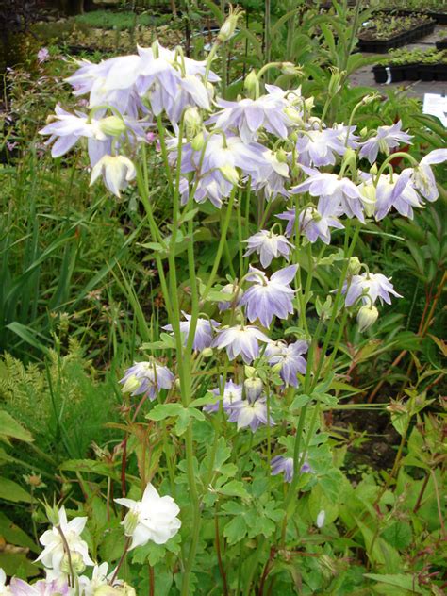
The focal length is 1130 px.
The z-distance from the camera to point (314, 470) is 46.0 in.
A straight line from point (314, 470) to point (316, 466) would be 0.2 in long.
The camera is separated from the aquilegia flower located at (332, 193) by 38.6 in.
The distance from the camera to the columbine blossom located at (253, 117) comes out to 36.9 in.
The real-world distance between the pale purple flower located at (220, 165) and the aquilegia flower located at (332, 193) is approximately 4.6 in.
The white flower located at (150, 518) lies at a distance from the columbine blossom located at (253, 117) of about 13.4 in.
